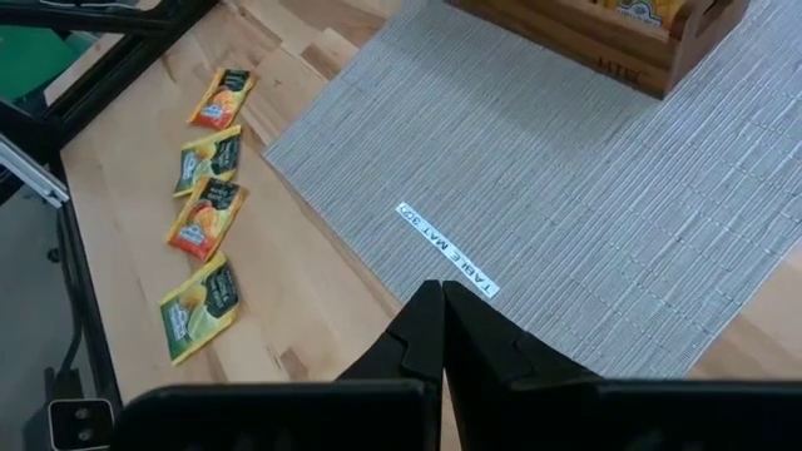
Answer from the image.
> What's the actual width across the yellow-green packet at pixel (198, 307)? Use a full sentence.
The width across the yellow-green packet at pixel (198, 307) works out to 8 centimeters.
> In this picture, how far from the camera is the yellow tea packet at pixel (209, 154)? Use a full sentence.
The yellow tea packet at pixel (209, 154) has a depth from the camera of 42 centimeters.
> What's the z-distance of the orange packet at pixel (202, 224) from the camera? Use a full sentence.
From where the picture was taken, the orange packet at pixel (202, 224) is about 38 centimeters away.
